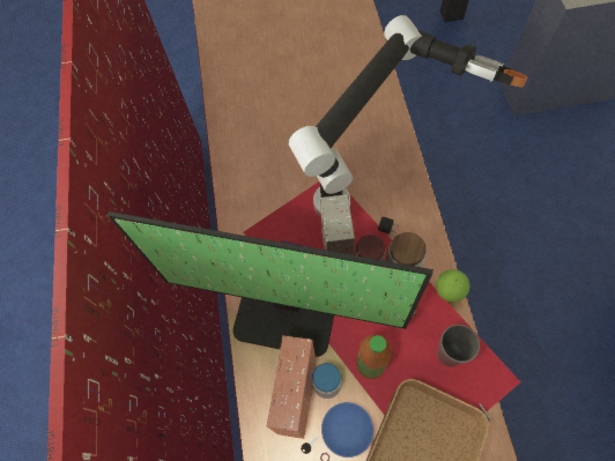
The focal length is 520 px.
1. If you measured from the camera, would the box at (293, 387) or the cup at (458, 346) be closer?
box
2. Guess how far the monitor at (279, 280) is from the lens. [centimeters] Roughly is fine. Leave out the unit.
97
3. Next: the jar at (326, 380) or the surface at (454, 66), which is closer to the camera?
jar at (326, 380)
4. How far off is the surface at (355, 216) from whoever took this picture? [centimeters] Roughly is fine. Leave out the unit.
129
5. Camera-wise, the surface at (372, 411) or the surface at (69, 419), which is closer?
surface at (69, 419)
